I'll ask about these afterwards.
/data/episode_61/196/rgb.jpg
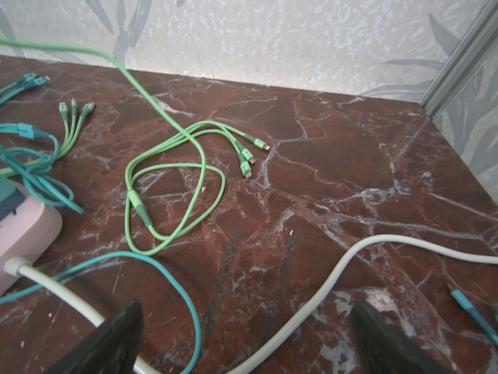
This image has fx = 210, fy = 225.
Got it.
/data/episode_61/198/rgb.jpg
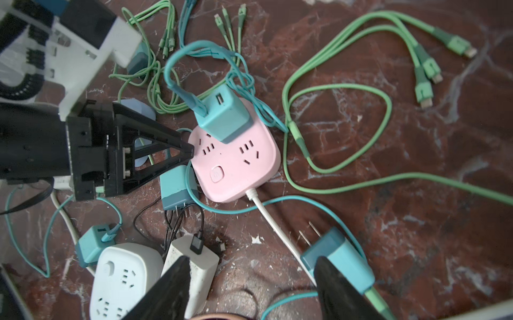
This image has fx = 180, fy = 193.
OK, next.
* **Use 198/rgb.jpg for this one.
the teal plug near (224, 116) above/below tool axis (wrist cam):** 5 centimeters up
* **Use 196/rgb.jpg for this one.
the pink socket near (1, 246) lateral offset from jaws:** 17 centimeters left
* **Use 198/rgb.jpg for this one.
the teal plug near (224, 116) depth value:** 16 centimeters
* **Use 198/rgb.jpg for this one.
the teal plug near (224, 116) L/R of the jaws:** left
